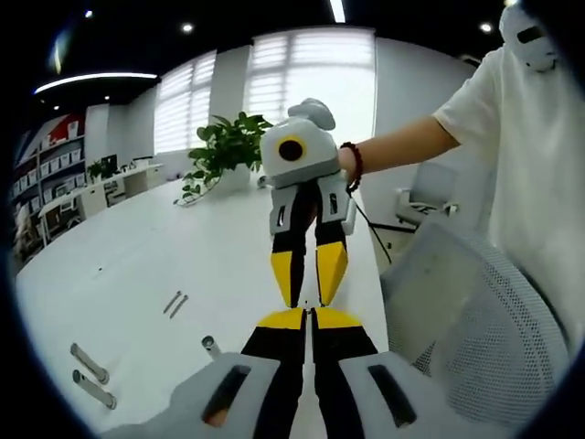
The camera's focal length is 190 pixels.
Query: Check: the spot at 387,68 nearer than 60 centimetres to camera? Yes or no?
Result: no
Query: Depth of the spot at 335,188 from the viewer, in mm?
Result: ~183 millimetres
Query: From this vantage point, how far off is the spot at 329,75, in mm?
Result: ~1849 millimetres
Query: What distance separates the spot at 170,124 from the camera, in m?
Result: ~2.62 metres
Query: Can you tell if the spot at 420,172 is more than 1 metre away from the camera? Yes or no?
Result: yes
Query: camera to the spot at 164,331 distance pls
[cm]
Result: ~18 centimetres
